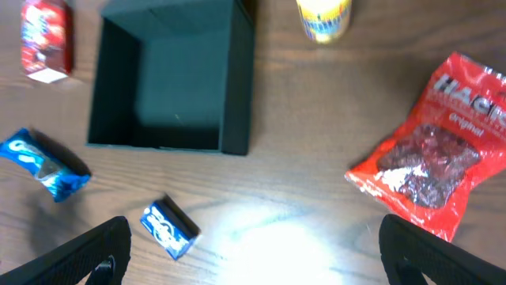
- Which would be closer to the fingertips, the red snack bag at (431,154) or the small blue packet? Reply in plain English.
- Of the two candidates, the red snack bag and the small blue packet, the one nearest the TCP is the red snack bag.
